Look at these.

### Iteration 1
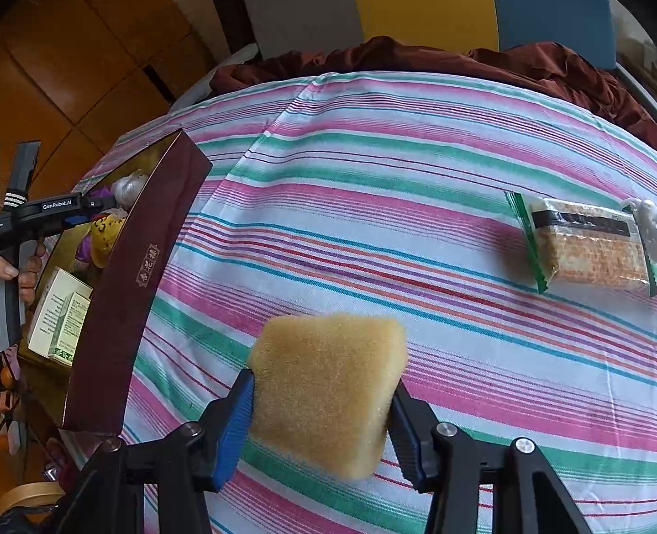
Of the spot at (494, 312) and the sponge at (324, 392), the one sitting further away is the spot at (494, 312).
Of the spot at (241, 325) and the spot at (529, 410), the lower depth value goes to the spot at (529, 410).

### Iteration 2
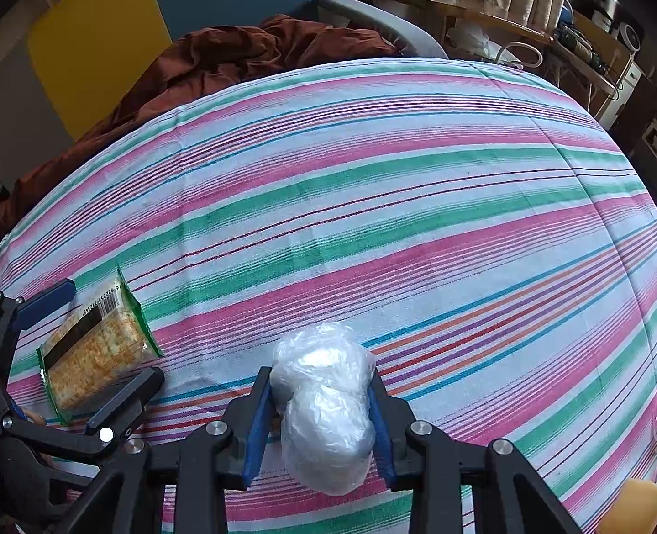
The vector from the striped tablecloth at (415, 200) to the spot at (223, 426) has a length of 6.0 inches.
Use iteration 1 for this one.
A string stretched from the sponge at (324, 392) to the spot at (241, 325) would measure 3.3 inches.
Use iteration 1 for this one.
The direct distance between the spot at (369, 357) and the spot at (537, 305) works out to 4.0 inches.
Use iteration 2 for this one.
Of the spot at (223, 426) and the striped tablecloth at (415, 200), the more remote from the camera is the striped tablecloth at (415, 200).
